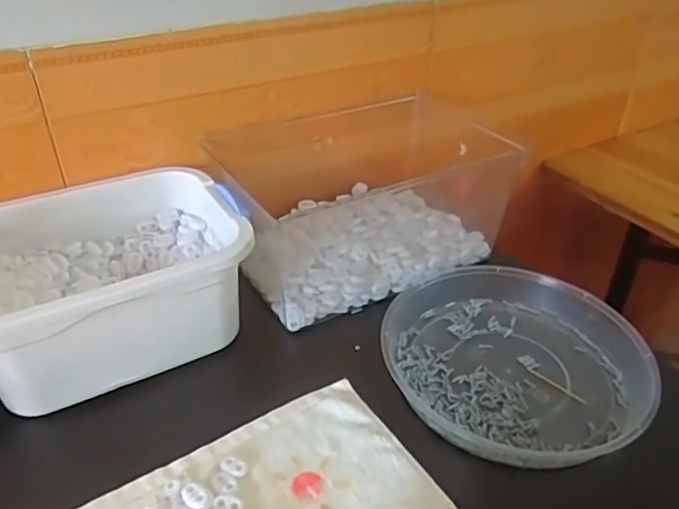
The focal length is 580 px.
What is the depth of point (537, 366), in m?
0.513
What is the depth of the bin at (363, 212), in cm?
67.2
